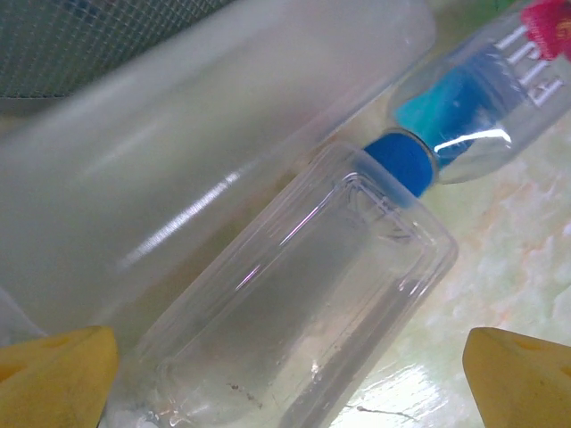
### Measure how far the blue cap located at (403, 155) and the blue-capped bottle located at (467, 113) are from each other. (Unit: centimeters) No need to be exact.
3

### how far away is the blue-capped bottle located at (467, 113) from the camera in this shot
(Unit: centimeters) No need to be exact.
14

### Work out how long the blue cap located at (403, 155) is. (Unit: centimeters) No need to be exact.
3

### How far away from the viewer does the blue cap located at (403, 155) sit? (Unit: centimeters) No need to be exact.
13

